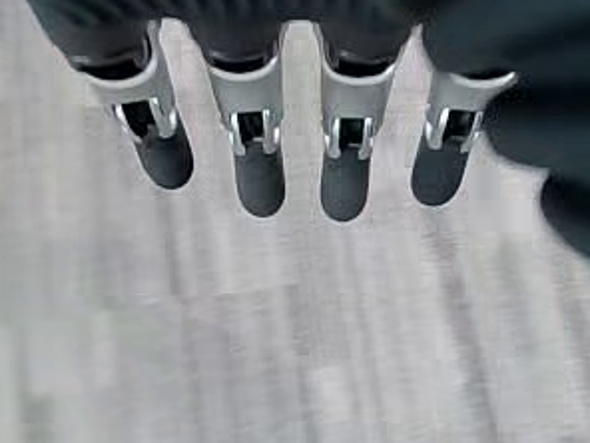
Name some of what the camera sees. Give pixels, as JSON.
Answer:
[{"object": "floor", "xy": [70, 442]}]

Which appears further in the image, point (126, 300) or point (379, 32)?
point (126, 300)

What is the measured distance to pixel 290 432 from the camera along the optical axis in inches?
20.27

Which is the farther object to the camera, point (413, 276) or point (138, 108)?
point (413, 276)

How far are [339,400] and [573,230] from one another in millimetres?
467

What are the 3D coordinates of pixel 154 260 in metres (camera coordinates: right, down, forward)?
(-0.131, 0.038, 0.587)

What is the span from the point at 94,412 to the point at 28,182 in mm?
241

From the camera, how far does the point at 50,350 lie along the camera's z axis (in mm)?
558

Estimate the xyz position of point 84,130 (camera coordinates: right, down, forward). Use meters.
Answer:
(-0.211, -0.088, 0.653)

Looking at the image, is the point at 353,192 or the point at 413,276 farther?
the point at 413,276

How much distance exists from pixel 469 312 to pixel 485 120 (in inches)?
19.18

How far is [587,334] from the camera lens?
1.736 feet

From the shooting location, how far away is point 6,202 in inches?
24.60

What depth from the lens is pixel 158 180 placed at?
18.4 cm

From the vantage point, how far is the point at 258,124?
0.160 meters

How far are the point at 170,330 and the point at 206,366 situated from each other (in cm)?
4.8

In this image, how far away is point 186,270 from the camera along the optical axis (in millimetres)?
581

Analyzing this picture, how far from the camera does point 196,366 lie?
1.782ft
